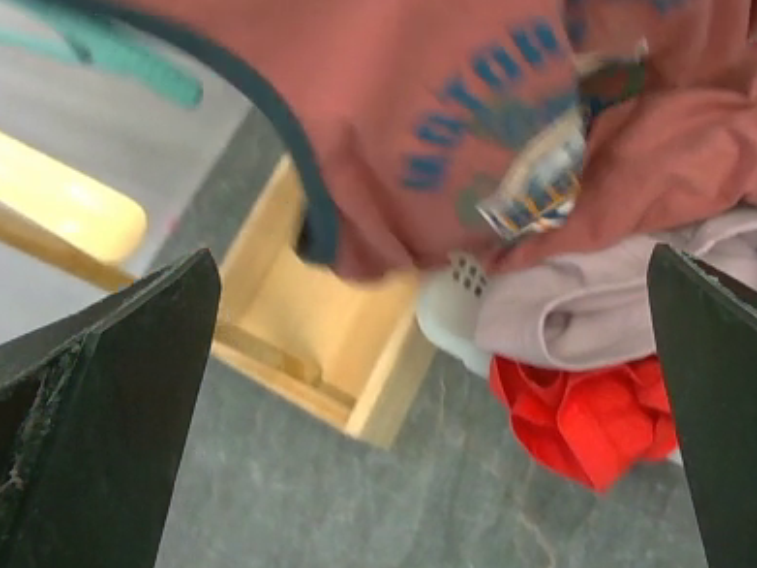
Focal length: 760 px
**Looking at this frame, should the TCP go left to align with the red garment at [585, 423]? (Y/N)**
N

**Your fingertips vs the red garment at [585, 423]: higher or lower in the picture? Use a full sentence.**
In the picture, the fingertips appear higher than the red garment at [585, 423].

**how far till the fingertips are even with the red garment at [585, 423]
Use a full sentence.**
The along-axis distance from the fingertips to the red garment at [585, 423] works out to 8.2 cm.

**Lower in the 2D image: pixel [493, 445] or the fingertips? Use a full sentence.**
In the 2D image, pixel [493, 445] appears lower than the fingertips.

